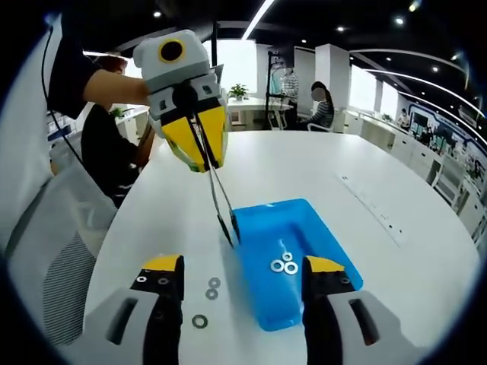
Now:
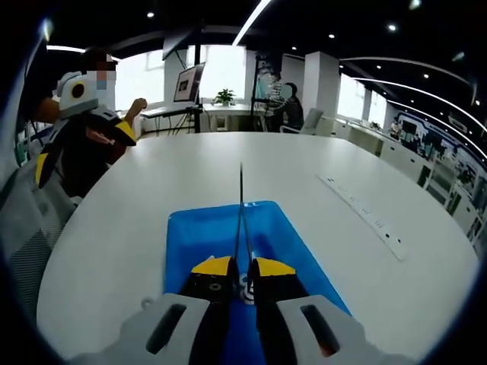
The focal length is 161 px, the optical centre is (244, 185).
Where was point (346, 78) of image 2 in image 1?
[357, 70]
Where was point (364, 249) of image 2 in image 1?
[371, 237]
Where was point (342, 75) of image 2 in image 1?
[353, 67]
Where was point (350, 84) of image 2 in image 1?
[361, 75]
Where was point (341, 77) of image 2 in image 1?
[351, 69]
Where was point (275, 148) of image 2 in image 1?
[295, 147]
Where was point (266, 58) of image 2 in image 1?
[279, 53]
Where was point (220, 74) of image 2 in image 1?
[232, 69]
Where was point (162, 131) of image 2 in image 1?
hidden
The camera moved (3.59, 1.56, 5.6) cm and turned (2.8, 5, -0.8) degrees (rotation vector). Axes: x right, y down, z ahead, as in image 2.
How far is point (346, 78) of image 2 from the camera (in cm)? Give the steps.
Same point in image 1: (357, 70)
Lens distortion: too large to triangulate
Estimated depth ≈ 347.9 cm
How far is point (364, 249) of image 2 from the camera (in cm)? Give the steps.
Same point in image 1: (371, 237)
Lens distortion: too large to triangulate
Estimated depth ≈ 18.0 cm
